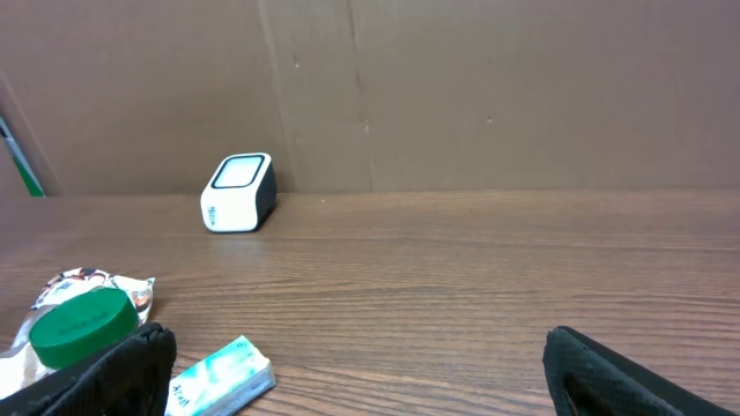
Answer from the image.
What is the distance that the fingertips are from the green-lidded jar located at (94, 319)?
Answer:
Roughly 28.4cm
